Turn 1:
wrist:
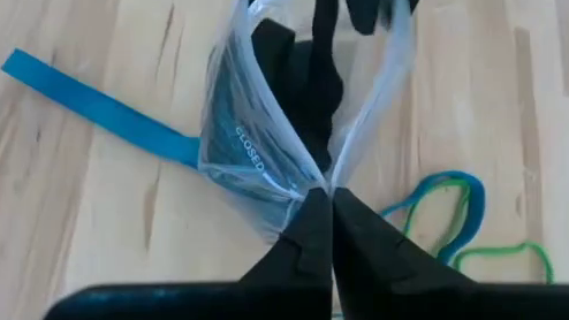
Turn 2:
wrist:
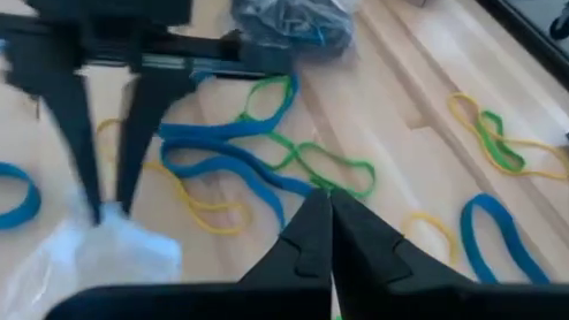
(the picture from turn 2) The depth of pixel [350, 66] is 39.1 cm.
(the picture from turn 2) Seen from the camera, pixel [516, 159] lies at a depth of 34.7 cm.
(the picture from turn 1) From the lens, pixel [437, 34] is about 29.0 cm away.
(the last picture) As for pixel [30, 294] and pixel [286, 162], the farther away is pixel [286, 162].
